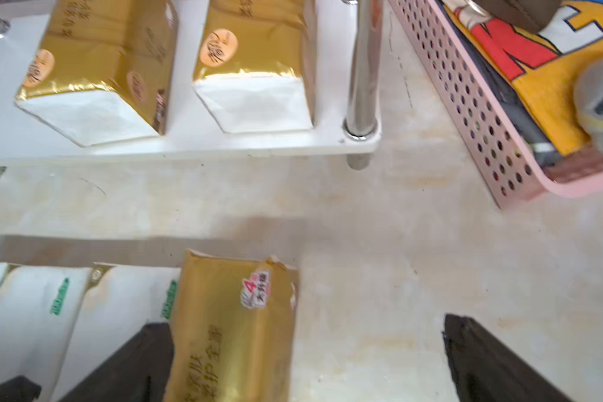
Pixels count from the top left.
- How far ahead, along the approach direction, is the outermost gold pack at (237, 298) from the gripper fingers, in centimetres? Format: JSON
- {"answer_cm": 9.1}
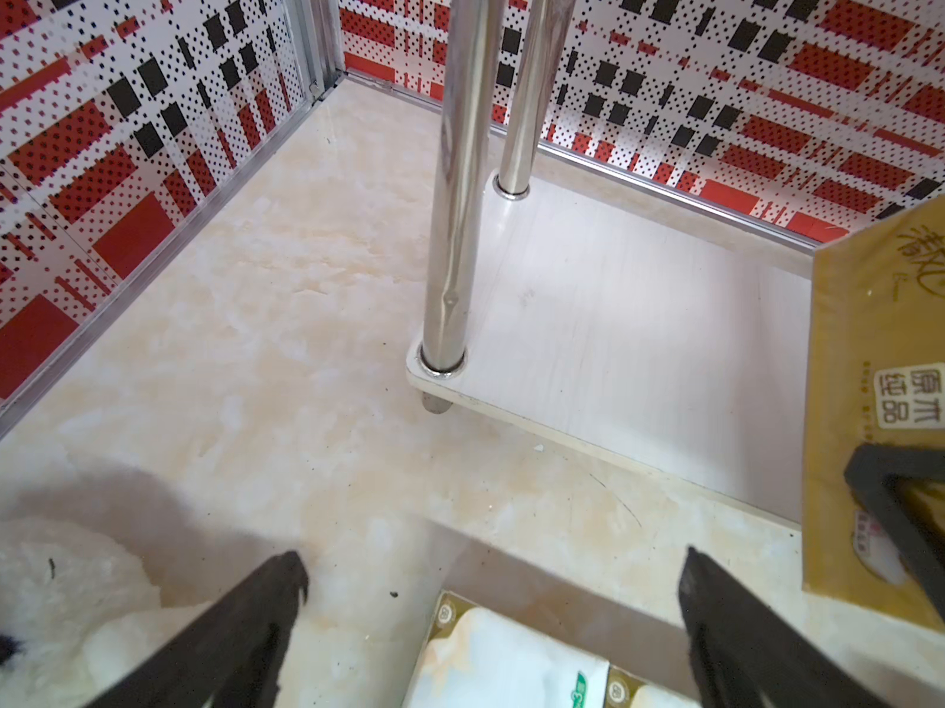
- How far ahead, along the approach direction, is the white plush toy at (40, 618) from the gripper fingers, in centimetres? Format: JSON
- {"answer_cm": 3.5}
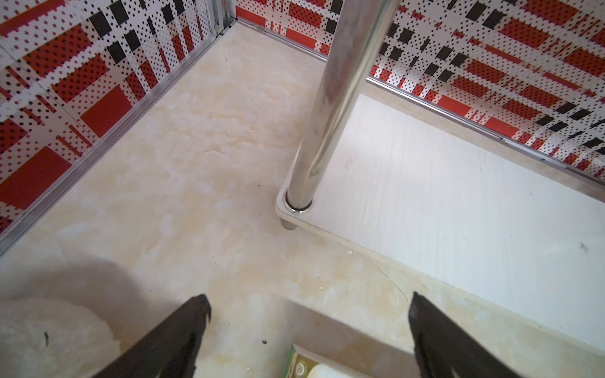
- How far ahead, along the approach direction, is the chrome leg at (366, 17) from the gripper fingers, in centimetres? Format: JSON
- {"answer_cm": 2.1}
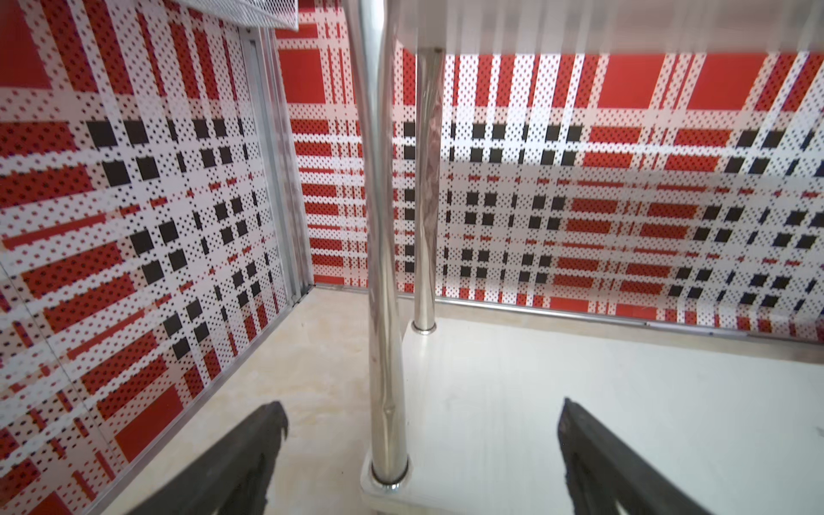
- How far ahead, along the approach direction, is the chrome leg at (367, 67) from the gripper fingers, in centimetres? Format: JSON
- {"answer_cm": 6.7}
